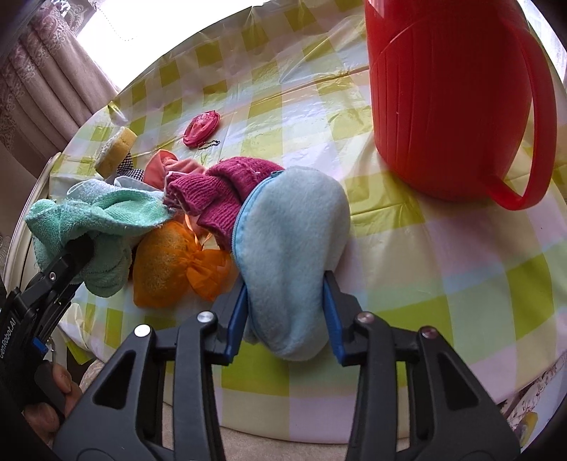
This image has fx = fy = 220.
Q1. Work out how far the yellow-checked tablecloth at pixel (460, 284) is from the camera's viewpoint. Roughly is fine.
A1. About 11 cm.

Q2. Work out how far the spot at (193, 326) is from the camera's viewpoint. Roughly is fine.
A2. About 7 cm.

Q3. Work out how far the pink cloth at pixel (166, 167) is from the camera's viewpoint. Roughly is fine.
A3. About 22 cm.

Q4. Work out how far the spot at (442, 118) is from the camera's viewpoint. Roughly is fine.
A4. About 9 cm.

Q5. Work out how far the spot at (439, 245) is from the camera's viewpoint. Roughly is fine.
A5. About 12 cm.

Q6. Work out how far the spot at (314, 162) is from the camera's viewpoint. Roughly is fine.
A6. About 20 cm.

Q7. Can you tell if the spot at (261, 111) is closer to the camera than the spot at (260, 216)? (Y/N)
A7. N.

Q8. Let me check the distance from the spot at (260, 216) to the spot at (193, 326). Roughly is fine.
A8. About 6 cm.

